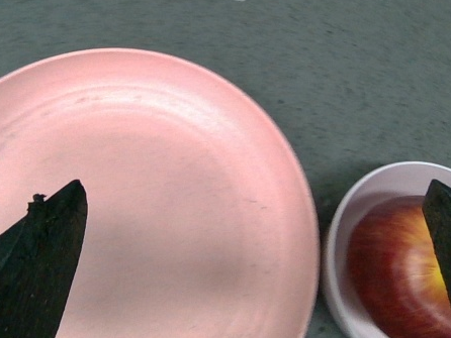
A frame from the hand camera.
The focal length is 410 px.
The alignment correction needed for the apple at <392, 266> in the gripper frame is 3 inches to the right and 3 inches down.
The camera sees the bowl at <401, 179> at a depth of 10 inches.
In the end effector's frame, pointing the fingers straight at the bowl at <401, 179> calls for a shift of 4 inches to the right and 3 inches down.
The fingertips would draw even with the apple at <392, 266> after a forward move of 2 inches.
